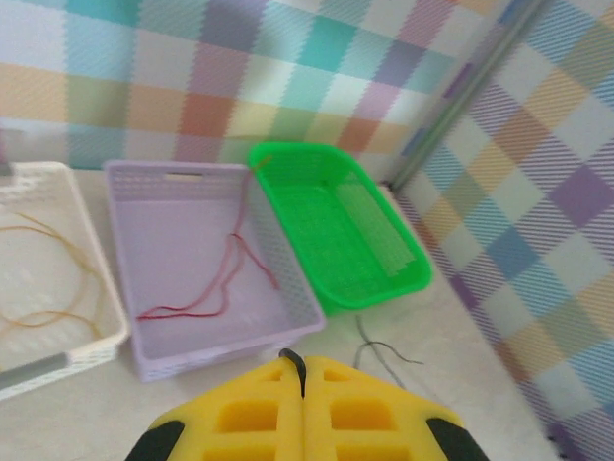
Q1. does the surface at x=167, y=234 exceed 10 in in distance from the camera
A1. Yes

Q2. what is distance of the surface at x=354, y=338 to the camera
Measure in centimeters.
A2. 66.0 cm

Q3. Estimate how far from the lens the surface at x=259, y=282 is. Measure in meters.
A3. 0.649 m

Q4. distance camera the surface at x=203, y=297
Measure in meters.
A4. 0.588 m

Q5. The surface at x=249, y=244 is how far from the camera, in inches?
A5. 27.4 in

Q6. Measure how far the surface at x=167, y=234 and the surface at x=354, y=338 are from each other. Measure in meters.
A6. 0.360 m

